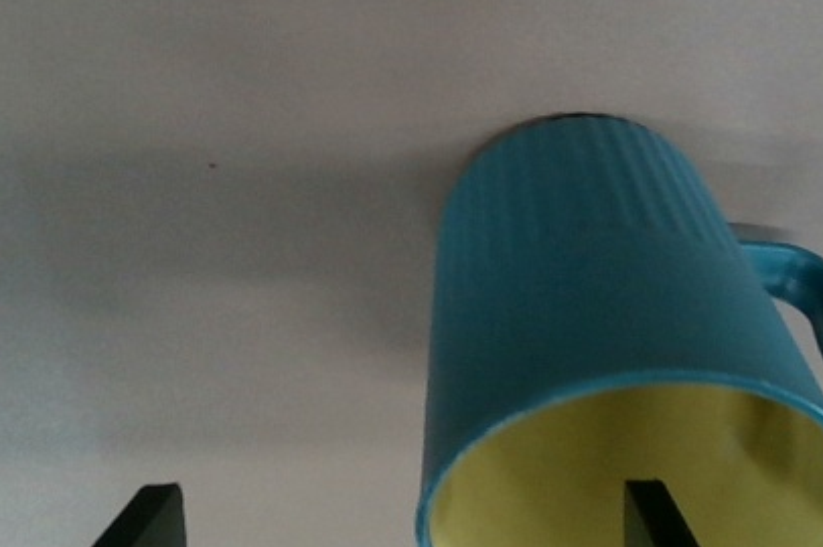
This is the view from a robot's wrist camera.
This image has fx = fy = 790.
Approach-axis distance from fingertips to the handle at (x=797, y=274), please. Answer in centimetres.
5.4 cm
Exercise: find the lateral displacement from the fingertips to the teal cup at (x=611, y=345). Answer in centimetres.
Right: 3.6 cm
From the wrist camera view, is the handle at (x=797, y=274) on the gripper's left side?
Nope
